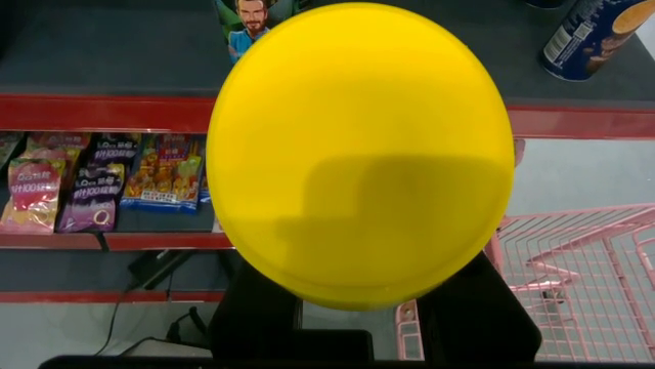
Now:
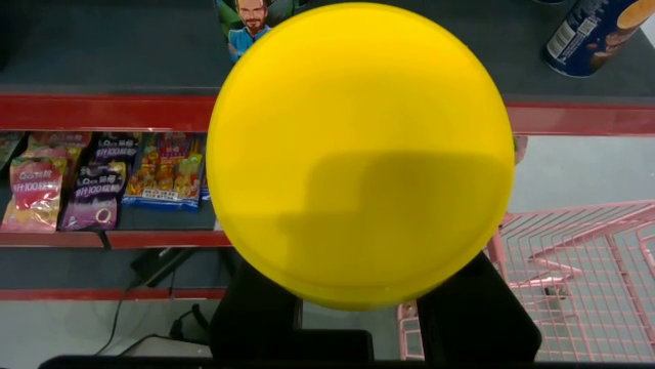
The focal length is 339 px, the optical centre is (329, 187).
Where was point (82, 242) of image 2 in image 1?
[79, 244]
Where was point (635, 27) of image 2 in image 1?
[630, 32]
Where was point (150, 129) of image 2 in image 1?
[149, 130]
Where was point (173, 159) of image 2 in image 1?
[172, 161]
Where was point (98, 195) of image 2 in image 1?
[96, 196]
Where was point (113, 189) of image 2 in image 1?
[111, 190]
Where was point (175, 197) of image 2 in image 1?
[174, 199]
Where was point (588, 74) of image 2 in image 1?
[585, 78]
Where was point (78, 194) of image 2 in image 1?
[76, 195]
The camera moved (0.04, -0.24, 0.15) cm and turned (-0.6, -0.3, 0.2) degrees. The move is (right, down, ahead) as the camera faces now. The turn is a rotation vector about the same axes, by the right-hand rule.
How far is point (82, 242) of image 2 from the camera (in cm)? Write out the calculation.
Match in image 1: (79, 244)
Lens distortion: small
With the camera's turn undone = (79, 244) rotated by (0.6, 0.3, -0.2) degrees = (82, 241)
Shift in y = 241 - 242 = -1 px, too small to triangulate
Depth ≈ 73.6 cm
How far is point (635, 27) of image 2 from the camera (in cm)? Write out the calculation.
Match in image 1: (630, 32)
Lens distortion: small
With the camera's turn undone = (630, 32) rotated by (0.6, 0.3, -0.2) degrees = (634, 26)
Shift in x = 634 - 635 = -1 px, too small to triangulate
Depth ≈ 35.2 cm
